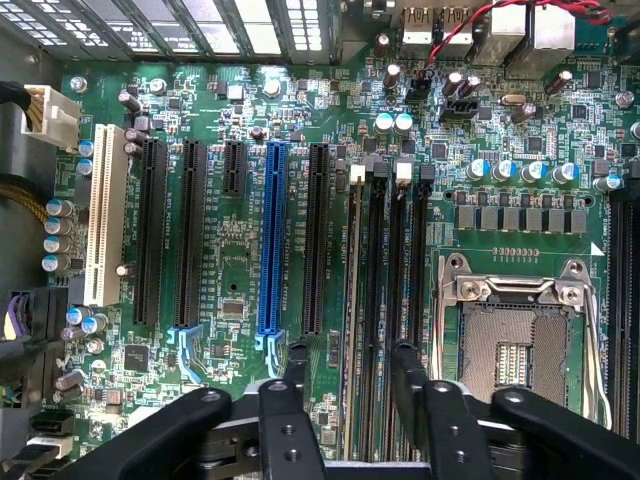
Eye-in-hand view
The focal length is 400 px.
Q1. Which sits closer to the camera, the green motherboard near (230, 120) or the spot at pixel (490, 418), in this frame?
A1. spot at pixel (490, 418)

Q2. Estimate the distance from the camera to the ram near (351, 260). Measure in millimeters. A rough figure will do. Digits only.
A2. 189

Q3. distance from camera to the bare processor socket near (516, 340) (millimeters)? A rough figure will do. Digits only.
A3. 184

